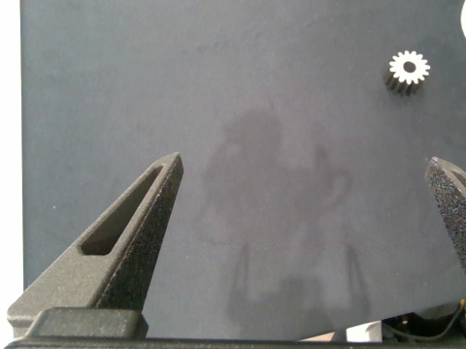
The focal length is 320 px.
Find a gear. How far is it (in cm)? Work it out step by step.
Pixel: (409, 67)
Edges: (399, 92), (416, 52)
Span in pixels = sqrt((416 - 399)^2 + (92 - 52)^2) = 43 px
Physical span ≈ 4.6 cm
Distance from the camera = focal length * physical span / span in pixels = 320 * 4.6 / 43 = 34.2 cm
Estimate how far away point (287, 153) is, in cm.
35.0
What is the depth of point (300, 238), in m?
0.33
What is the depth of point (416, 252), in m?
0.32
